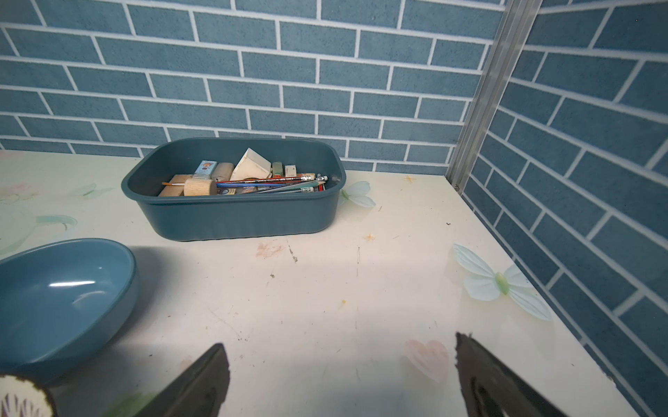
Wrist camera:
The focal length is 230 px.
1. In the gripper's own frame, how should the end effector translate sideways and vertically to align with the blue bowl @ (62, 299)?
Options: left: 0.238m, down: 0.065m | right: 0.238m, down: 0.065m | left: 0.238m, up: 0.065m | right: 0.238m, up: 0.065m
left: 0.238m, down: 0.065m
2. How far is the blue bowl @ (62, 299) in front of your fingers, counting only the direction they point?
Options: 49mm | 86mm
86mm
